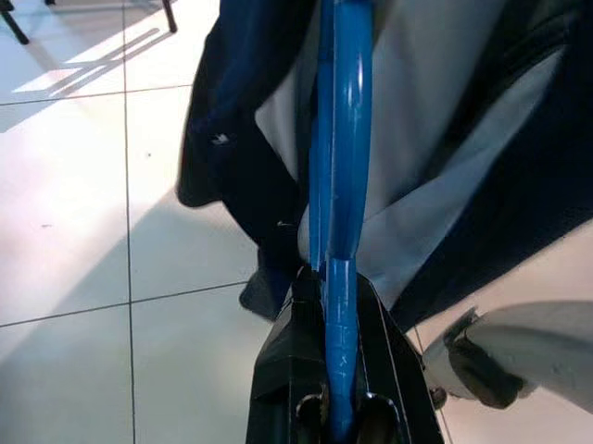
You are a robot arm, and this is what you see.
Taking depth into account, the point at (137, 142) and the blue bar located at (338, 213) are 35 inches apart.
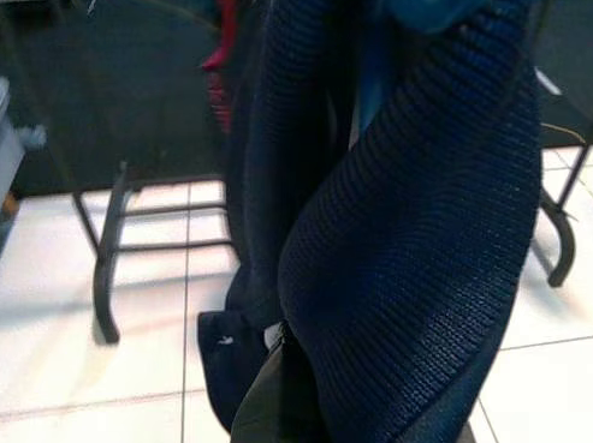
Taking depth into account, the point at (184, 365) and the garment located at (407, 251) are 38 inches apart.
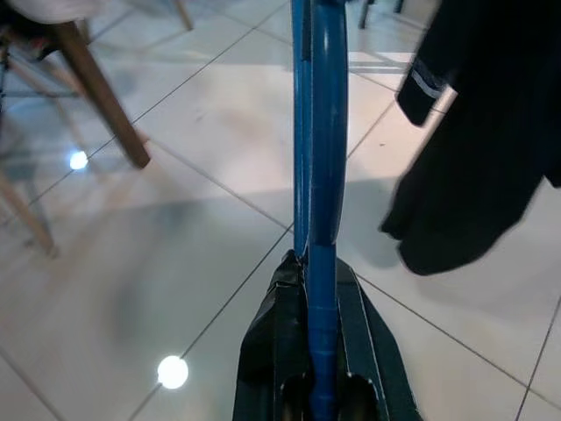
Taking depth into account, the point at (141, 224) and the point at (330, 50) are 34 inches apart.
